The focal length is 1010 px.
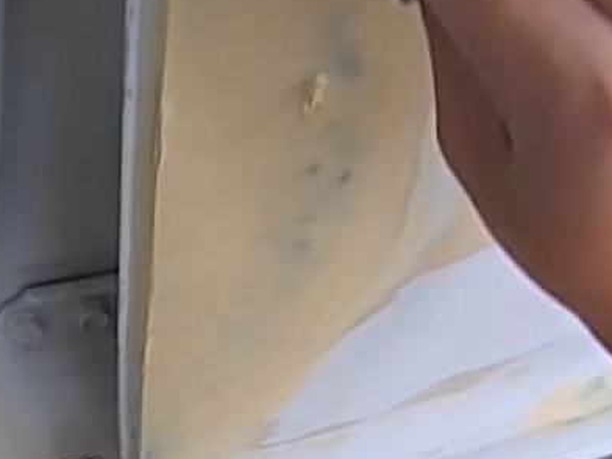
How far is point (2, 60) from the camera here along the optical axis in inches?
13.33

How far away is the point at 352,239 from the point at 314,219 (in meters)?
0.02

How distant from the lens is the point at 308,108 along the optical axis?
300mm

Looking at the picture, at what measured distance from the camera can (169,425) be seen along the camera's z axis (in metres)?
0.44

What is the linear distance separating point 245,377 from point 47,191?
111mm

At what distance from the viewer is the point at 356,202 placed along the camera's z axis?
0.34 metres

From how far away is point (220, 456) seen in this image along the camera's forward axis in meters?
0.50

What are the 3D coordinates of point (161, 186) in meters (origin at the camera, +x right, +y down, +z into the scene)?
(-0.043, -0.012, 0.305)

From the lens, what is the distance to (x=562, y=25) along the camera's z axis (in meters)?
0.20

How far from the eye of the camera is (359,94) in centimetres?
30.3

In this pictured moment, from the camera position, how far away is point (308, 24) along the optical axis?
28.0 cm

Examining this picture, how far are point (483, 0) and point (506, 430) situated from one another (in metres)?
0.45

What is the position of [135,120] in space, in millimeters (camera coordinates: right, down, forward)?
(-49, -30, 293)

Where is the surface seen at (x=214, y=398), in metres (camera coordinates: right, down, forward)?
(-0.039, 0.073, 0.431)

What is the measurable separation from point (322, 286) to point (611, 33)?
193mm

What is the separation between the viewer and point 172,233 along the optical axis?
327 millimetres
